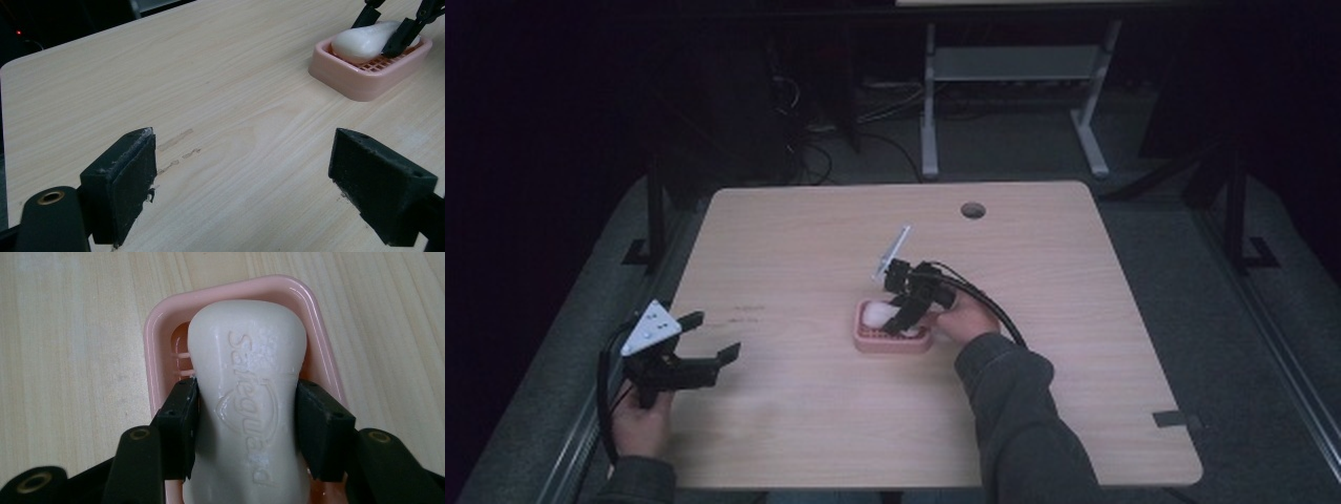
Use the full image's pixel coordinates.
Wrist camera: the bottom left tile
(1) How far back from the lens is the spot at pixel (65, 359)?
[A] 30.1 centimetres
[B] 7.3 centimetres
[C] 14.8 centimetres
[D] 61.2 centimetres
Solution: C
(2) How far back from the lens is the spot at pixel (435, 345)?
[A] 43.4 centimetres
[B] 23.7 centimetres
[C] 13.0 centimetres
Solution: C
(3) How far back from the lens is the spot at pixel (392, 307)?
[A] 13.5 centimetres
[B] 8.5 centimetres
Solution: A
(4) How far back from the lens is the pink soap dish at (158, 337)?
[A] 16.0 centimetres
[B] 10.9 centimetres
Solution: B
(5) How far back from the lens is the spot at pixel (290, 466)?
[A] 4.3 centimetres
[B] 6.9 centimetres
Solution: B
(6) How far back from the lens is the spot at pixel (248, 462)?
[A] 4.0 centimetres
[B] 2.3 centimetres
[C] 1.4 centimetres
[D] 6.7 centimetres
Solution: D
